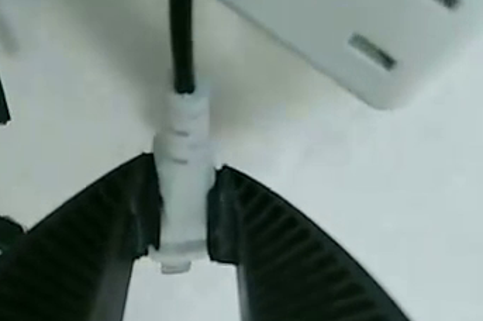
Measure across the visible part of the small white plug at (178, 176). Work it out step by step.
Real size ≈ 1.1 cm
Edges: (158, 177), (214, 176)
Size in pixels = √((214 − 158)² + (177 − 176)²) = 56 px
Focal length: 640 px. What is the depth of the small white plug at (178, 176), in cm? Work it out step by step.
Distance from the camera = focal length × real size ÷ size in pixels = 640 × 1.1 ÷ 56 = 12.6 cm
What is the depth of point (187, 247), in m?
0.128
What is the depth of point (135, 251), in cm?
11.7
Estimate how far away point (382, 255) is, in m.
0.141
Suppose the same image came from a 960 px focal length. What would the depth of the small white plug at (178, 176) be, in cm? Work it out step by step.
Distance from the camera = focal length × real size ÷ size in pixels = 960 × 1.1 ÷ 56 = 18.9 cm
